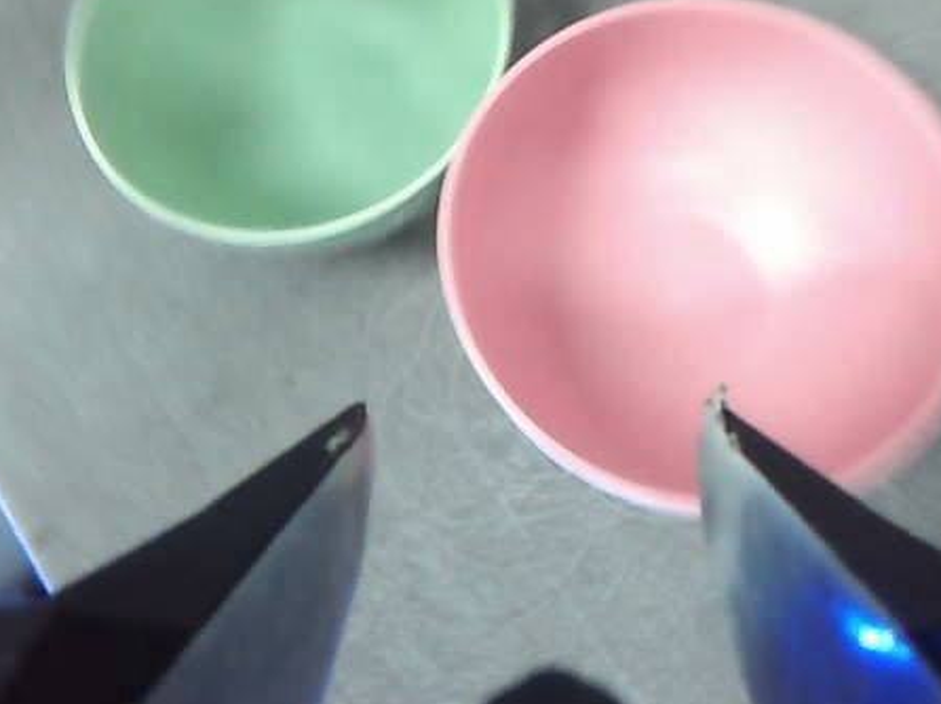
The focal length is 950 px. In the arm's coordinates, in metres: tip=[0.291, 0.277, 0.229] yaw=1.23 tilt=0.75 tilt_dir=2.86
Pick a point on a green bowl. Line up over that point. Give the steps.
Green bowl: at (290, 34)
Spot straight below the gripper: (561, 541)
Offset right in the picture: about -0.114 m
Offset up in the picture: about 0.202 m
Picture right, in the arm's axes = (cos(yaw), sin(yaw)) = (cos(1.23), sin(1.23)) = (0.334, 0.942)
Picture up, in the arm's axes = (-sin(yaw), cos(yaw)) = (-0.942, 0.334)
Move = offset right * picture right + offset up * picture up = -0.114 * (0.334, 0.942) + 0.202 * (-0.942, 0.334) = (-0.228, -0.040) m
Target = tip + move = (0.291, 0.277) + (-0.228, -0.040) = (0.063, 0.237) m
Distance to move = sqrt((-0.228)^2 + (-0.040)^2) = 0.231 m
Lined up before the move (within 0.02 m)? 0.231 >= 0.02, so no
